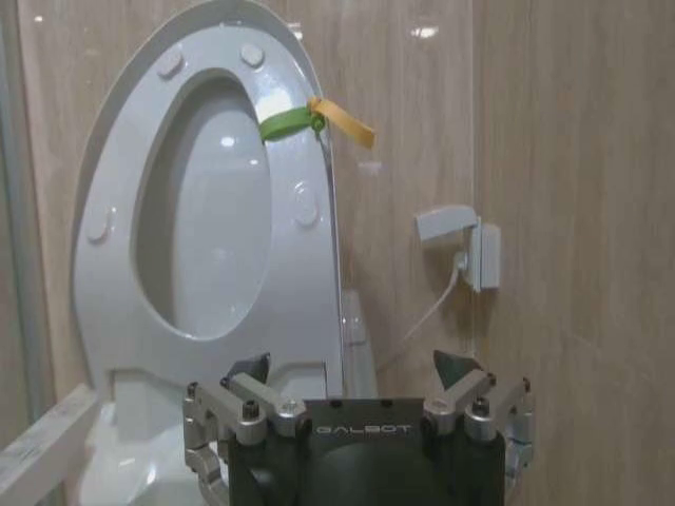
1. Can you tell me whether pixel 518,278 or pixel 228,356 is closer to the camera?
pixel 228,356
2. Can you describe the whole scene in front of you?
I'm looking at a toilet with its seat raised, and a two-coloured strap is fastened around one side of the seat. Behind it are glossy beige walls with a wood-like grain, and a small white fixture with a cord is mounted near the corner. My gripper is visible at the bottom of the view.
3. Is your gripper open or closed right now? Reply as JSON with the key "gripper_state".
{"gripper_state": "open"}
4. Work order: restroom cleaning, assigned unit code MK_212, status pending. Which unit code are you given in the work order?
The unit code in the work order is MK_212.
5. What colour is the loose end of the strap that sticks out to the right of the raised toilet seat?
Yellow-orange
6. From where the camera is, is pixel 595,396 the more distant one compared to the spot at pixel 200,222?
no
